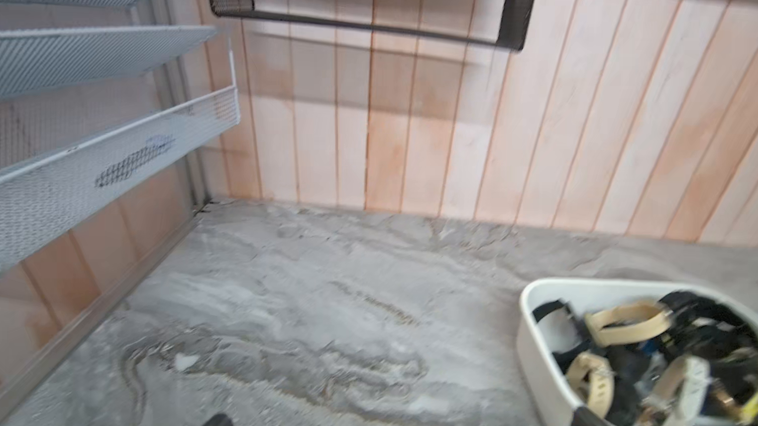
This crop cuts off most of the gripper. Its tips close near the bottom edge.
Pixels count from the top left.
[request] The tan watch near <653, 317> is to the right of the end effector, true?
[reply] yep
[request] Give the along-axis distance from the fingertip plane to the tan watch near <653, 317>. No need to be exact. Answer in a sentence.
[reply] The along-axis distance from the fingertips to the tan watch near <653, 317> works out to 17 centimetres.
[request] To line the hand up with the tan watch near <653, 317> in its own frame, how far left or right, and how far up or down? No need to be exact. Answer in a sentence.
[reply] The sideways and vertical offset from the gripper's axis to the tan watch near <653, 317> is 22 centimetres to the right and 11 centimetres down.
